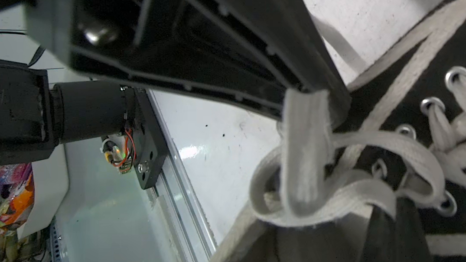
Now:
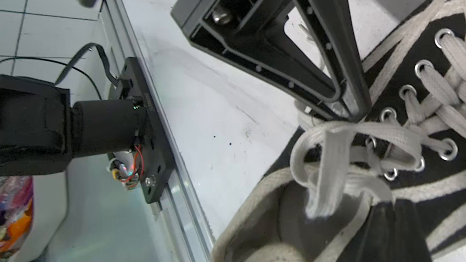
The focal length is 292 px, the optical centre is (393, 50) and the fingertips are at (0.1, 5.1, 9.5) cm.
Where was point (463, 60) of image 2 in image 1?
out of view
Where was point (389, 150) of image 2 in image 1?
[405, 179]
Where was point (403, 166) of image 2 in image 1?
[421, 199]
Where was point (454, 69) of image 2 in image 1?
out of view
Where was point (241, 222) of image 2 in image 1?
[228, 254]
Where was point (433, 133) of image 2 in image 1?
out of view
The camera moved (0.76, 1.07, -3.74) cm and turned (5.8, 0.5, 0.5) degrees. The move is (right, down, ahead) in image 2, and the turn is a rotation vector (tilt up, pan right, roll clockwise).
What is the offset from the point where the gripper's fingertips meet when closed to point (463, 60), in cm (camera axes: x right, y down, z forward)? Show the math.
Match in image 1: out of view, so can't triangulate
Depth ≈ 11.9 cm
Right of the camera = (x − centre x) × depth ÷ focal length = (463 − 393) × 11.9 ÷ 292 = 2.9 cm
Down from the camera = (y − centre y) × depth ÷ focal length = (60 − 50) × 11.9 ÷ 292 = 0.4 cm
From the fingertips = (right, down, depth) − fingertips = (2.9, 0.4, 11.9) − (0.1, 5.1, 9.5) = (2.8, -4.7, 2.4) cm
Between the fingers? no
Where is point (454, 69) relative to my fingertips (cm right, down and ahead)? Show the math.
Match in image 1: out of view, so can't triangulate
Depth ≈ 12.2 cm
Right of the camera = (x − centre x) × depth ÷ focal length = (454 − 393) × 12.2 ÷ 292 = 2.5 cm
Down from the camera = (y − centre y) × depth ÷ focal length = (69 − 50) × 12.2 ÷ 292 = 0.8 cm
From the fingertips = (right, down, depth) − fingertips = (2.5, 0.8, 12.2) − (0.1, 5.1, 9.5) = (2.4, -4.3, 2.7) cm
Between the fingers? no
